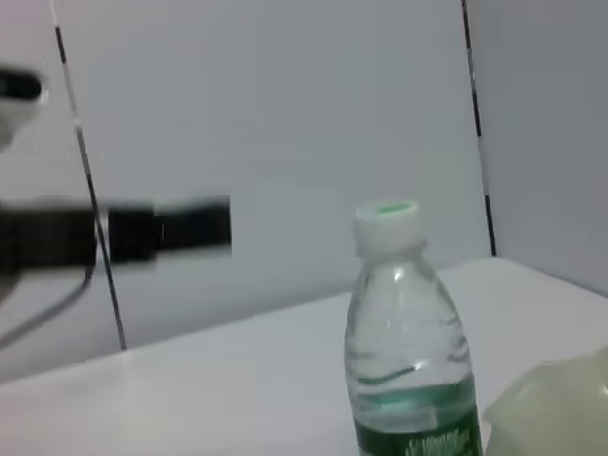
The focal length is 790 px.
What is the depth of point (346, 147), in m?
0.812
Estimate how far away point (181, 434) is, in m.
0.566
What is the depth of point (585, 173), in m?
0.698
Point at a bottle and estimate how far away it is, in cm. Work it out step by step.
Pixel: (409, 385)
Edges: (344, 355), (467, 342)
Size in pixels = √((467 - 344)² + (355 - 342)²) = 124 px
Real size ≈ 5.7 cm
Distance from the camera = focal length × real size / size in pixels = 790 × 5.7 / 124 = 36.3 cm
